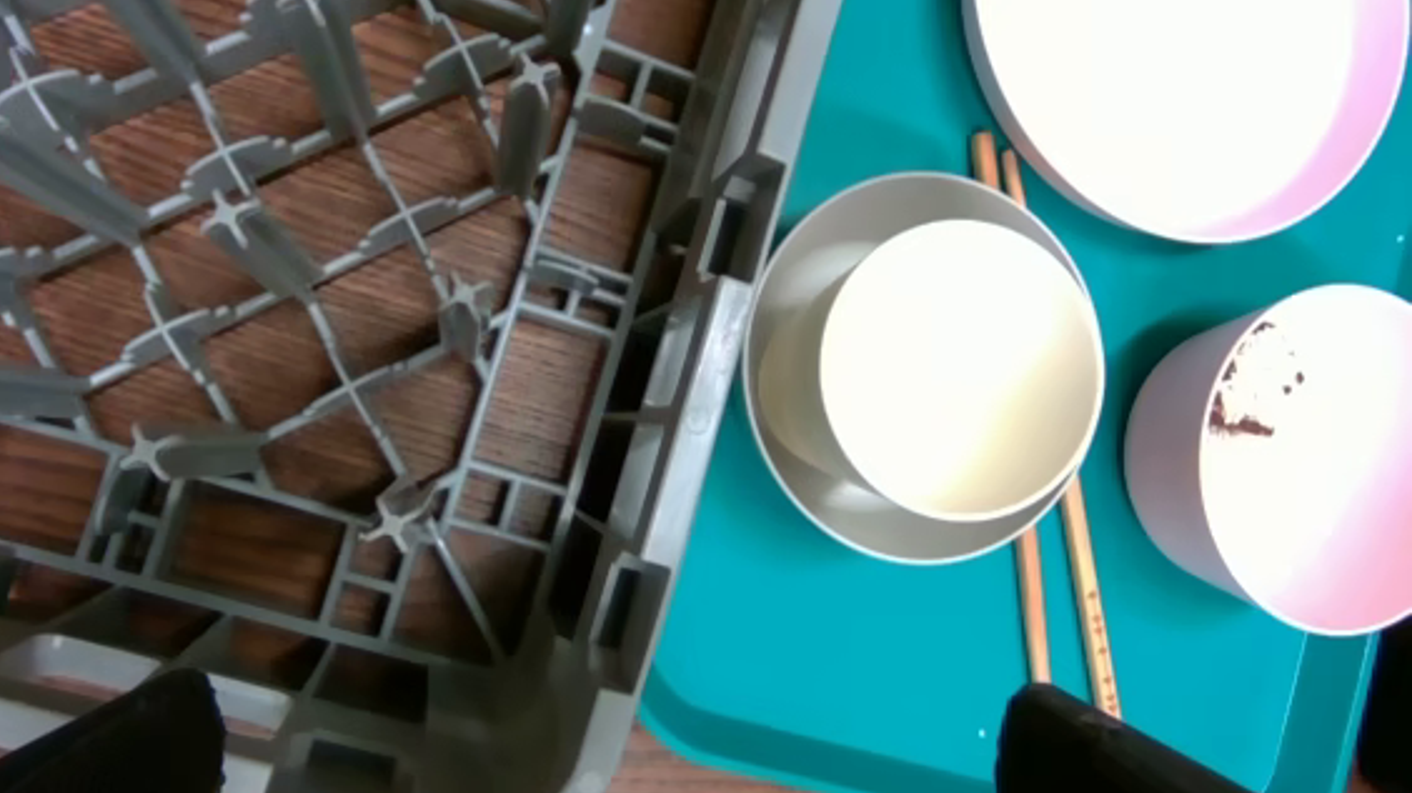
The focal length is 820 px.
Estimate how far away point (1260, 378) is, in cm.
28.9
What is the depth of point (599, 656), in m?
0.192
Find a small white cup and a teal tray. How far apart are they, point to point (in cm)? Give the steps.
Small white cup: at (930, 388), depth ≈ 20.6 cm
Teal tray: at (837, 674), depth ≈ 29.1 cm
Difference in the image plane ≈ 9.8 cm
Depth difference = 29.1 - 20.6 = 8.5 cm
Total distance = √(difference in the image plane² + depth difference²) = √(9.8² + 8.5²) = 13.0 cm
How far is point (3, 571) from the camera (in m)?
0.227
